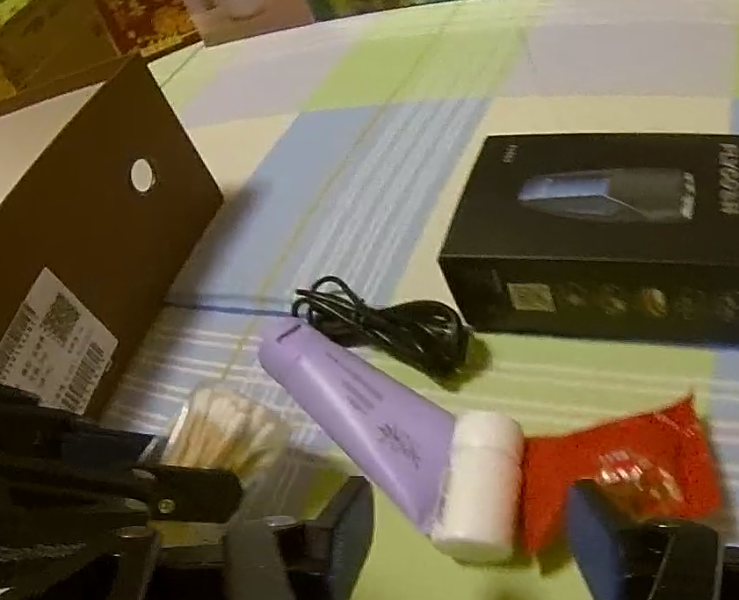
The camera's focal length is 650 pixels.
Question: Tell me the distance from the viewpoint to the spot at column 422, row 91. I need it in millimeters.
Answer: About 425 mm

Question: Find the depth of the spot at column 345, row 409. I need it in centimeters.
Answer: About 25.4 cm

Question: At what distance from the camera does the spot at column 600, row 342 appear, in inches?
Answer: About 10.0 in

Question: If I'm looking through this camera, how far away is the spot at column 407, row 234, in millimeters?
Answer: About 336 mm

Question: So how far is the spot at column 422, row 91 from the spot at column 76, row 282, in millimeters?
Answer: About 250 mm

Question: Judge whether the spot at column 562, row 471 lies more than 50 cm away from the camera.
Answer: No

